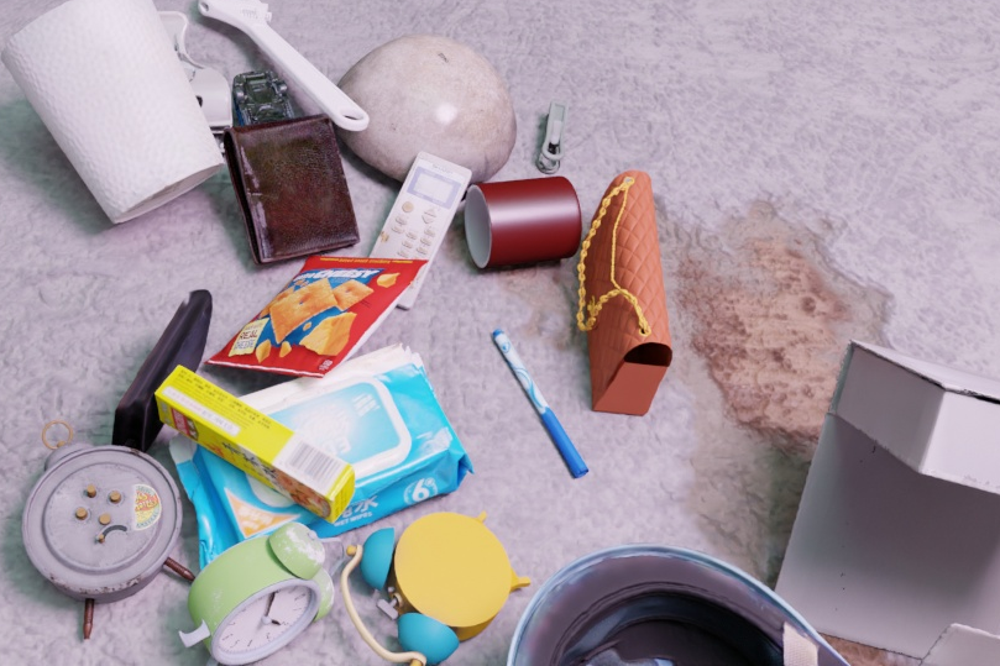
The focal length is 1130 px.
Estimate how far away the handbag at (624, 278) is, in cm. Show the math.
Edges: (611, 181), (641, 416)
Actual size ≈ 19.5 cm
Size in the image = √((641 - 611)² + (416 - 181)²) = 237 px
Distance from the camera = focal length · actual size / size in the image = 1130 · 19.5 / 237 = 93.0 cm
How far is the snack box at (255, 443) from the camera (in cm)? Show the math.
Edges: (159, 387), (350, 500)
Actual size ≈ 15.1 cm
Size in the image = √((350 - 159)² + (500 - 387)²) = 222 px
Distance from the camera = focal length · actual size / size in the image = 1130 · 15.1 / 222 = 76.9 cm
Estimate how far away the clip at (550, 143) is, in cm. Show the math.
Edges: (560, 103), (546, 174)
Actual size ≈ 7.0 cm
Size in the image = √((560 - 546)² + (174 - 103)²) = 72 px
Distance from the camera = focal length · actual size / size in the image = 1130 · 7.0 / 72 = 109.9 cm
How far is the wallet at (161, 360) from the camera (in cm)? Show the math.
Edges: (212, 296), (121, 445)
Actual size ≈ 12.9 cm
Size in the image = √((212 - 121)² + (445 - 296)²) = 175 px
Distance from the camera = focal length · actual size / size in the image = 1130 · 12.9 / 175 = 83.3 cm
